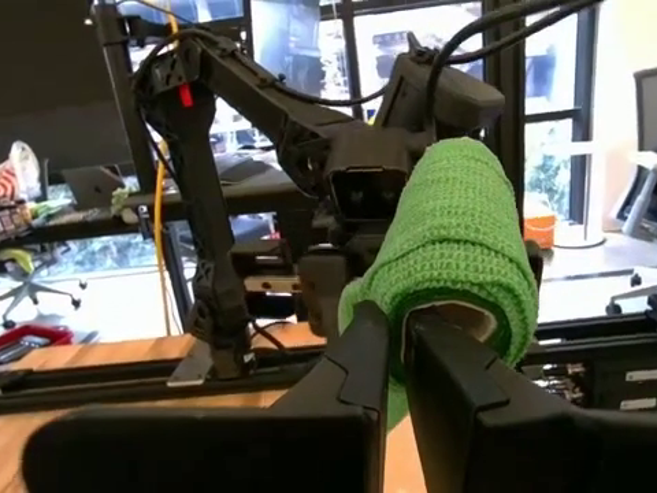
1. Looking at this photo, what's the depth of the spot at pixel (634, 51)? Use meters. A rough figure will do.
2.7
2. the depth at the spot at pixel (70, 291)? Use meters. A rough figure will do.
3.4
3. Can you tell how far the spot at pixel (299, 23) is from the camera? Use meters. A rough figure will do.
1.1
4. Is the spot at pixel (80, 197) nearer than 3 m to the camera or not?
Yep.
